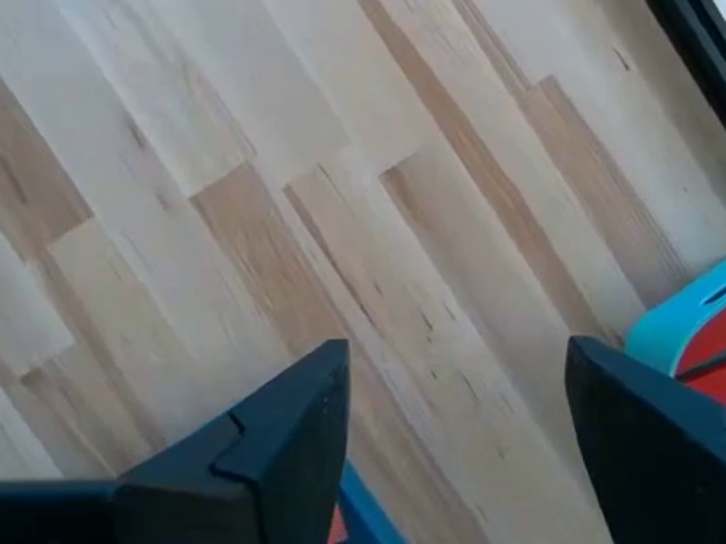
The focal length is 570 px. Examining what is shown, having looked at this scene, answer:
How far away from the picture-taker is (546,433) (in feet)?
1.034

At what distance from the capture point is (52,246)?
31.2 centimetres

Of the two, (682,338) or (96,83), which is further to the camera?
(96,83)

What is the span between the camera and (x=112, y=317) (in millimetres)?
313

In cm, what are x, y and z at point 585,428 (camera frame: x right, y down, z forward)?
(3.8, 2.6, 9.5)

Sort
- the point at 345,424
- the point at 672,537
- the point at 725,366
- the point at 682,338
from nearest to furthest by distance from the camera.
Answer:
the point at 672,537 < the point at 345,424 < the point at 682,338 < the point at 725,366

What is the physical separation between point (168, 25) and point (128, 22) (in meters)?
0.021

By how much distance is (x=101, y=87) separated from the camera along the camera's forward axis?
12.30 inches

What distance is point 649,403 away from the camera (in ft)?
0.244

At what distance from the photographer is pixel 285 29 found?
31.3 cm

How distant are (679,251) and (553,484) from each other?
0.151 m

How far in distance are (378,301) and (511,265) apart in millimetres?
76

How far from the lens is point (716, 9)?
0.296m

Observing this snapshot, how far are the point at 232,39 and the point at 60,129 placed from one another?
0.331ft

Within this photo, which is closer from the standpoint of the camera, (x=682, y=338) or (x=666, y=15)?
(x=682, y=338)

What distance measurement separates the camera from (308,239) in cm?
31.4

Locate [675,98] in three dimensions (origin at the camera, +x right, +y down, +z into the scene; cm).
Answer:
(18.0, -10.0, 31.5)

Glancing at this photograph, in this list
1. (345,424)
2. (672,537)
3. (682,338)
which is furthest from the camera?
(682,338)

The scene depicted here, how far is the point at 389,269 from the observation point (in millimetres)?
314

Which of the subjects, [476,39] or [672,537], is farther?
[476,39]

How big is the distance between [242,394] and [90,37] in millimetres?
205

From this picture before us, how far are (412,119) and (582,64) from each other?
10.2cm

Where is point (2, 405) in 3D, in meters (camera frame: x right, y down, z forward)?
(-0.185, 0.069, 0.313)
